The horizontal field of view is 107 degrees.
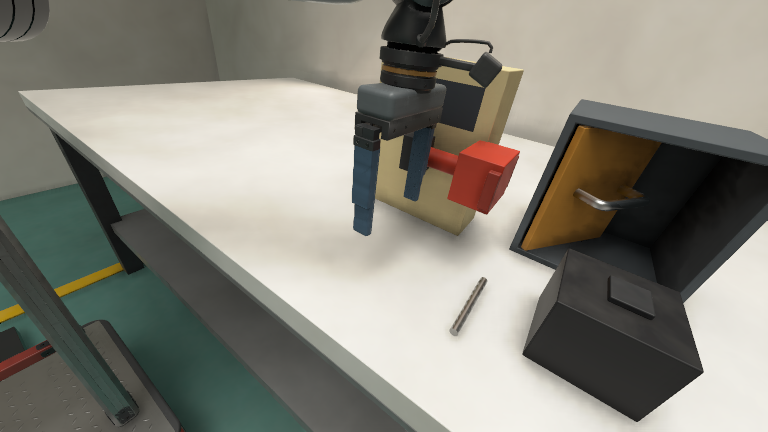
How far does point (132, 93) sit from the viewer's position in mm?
1132

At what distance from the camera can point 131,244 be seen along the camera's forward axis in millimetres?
1199

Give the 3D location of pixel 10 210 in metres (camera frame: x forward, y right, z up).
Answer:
(1.741, -2.285, 0.034)

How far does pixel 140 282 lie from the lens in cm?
140.5

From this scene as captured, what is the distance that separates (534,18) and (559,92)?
0.304 metres

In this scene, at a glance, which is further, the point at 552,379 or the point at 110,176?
the point at 110,176

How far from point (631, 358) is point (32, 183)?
120.31 inches

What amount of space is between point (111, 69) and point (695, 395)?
10.027 feet

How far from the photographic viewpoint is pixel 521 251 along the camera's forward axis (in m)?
0.521

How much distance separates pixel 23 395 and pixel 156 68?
225.1 centimetres

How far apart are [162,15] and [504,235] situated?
283.7 centimetres

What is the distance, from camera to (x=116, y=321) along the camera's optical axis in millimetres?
1223

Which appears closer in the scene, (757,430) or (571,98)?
(757,430)

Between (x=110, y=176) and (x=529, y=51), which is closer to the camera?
(x=110, y=176)

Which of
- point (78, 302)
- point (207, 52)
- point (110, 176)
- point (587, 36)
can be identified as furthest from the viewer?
point (207, 52)

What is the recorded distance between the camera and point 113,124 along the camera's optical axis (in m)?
0.837

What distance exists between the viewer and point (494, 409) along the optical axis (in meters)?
0.297

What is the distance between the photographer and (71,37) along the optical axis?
5.845 ft

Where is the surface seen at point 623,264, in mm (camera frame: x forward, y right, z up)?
(516, 434, -88)

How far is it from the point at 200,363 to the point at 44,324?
60.3 centimetres

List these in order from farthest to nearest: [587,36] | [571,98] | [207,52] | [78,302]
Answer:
[207,52]
[78,302]
[571,98]
[587,36]

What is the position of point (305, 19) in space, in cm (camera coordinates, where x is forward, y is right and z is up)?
(174.8, -48.2, 120.7)

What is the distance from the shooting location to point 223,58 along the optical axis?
2.370 m
